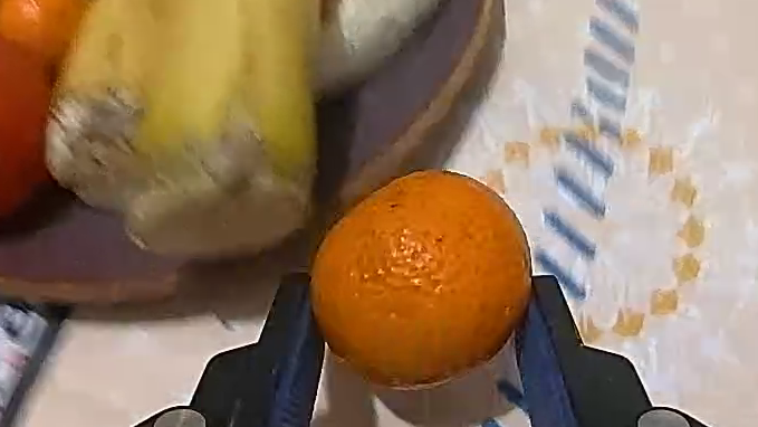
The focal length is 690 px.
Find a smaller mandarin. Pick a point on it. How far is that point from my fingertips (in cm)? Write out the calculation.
Where the fingertips would meet: at (418, 321), depth ≈ 12.9 cm
Smaller mandarin: at (423, 275), depth ≈ 9.6 cm
Forward = object depth − fingertip depth = 9.6 − 12.9 = -3.3 cm
Right of the fingertips ≈ 0.0 cm
Down from the fingertips ≈ -1.6 cm
Distance = √(forward² + right² + down²) = √((-3.3)² + 0.0² + (-1.6)²) = 3.7 cm
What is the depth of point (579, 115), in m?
0.17
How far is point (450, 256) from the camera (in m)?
0.10
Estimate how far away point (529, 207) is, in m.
0.15
